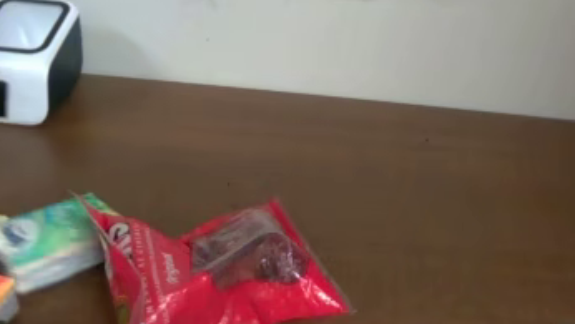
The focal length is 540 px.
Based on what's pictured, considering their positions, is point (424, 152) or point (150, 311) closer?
point (150, 311)

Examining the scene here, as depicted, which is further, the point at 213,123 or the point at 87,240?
the point at 213,123

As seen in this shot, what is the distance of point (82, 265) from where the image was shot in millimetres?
335

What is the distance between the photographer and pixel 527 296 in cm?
36.9

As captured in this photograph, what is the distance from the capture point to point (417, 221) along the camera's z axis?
43.4 cm

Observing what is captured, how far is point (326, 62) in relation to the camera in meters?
0.620

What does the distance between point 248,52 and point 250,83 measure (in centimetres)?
3.9

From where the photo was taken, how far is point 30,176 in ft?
1.418

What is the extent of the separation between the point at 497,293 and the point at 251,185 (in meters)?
0.206

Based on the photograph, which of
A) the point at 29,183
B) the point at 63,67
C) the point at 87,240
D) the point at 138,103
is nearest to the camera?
the point at 87,240

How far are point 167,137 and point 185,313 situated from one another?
0.261 meters

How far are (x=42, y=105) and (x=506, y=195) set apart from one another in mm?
428

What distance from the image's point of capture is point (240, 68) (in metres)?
0.625

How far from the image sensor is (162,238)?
0.309 metres

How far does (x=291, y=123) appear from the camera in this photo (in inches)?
22.15

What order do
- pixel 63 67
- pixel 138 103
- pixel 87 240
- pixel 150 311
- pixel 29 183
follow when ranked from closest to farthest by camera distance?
pixel 150 311, pixel 87 240, pixel 29 183, pixel 63 67, pixel 138 103

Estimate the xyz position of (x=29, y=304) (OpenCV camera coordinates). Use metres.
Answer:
(-0.153, 0.085, 0.317)

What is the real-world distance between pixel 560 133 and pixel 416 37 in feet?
0.645

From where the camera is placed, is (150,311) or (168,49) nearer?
(150,311)

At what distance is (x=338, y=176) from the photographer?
0.481 m

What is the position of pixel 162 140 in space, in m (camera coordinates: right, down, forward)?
(-0.118, -0.021, 0.506)

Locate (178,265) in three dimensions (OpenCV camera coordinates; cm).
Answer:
(-5.9, 5.5, 29.1)

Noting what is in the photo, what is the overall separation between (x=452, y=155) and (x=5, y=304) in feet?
1.355
